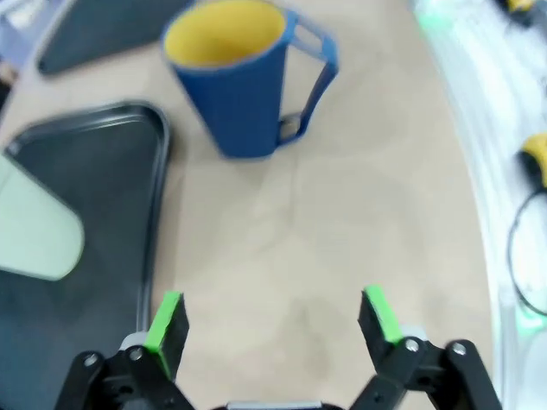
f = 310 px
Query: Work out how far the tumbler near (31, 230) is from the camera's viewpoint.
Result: about 7.1 inches
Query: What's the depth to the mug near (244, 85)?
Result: about 6.7 inches
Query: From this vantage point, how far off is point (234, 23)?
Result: about 7.8 inches
